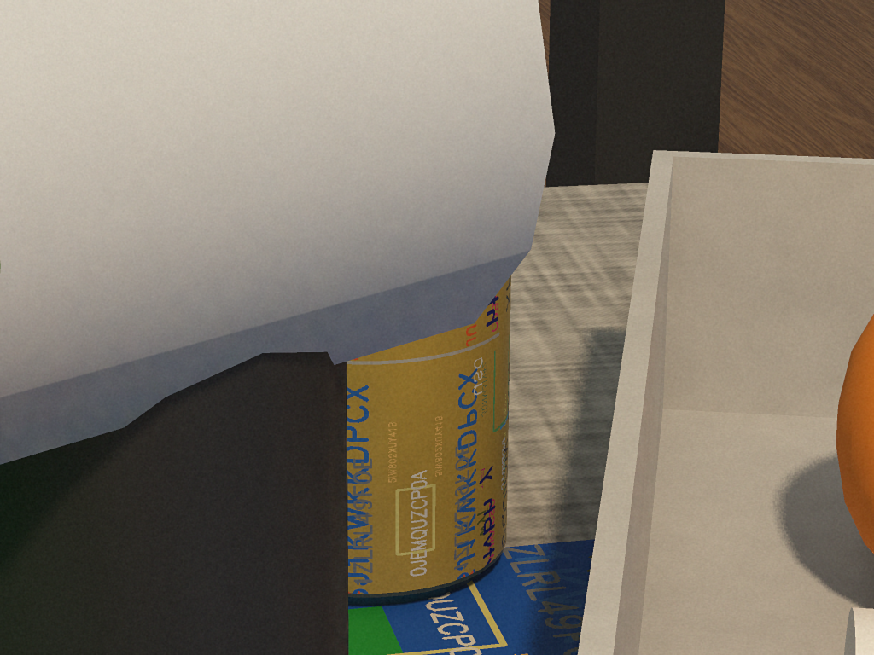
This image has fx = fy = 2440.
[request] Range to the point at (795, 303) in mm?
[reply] 656
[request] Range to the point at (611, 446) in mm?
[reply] 457
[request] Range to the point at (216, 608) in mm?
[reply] 288
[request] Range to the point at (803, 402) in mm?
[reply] 665
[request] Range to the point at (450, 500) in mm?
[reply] 555
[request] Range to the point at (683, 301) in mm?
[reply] 660
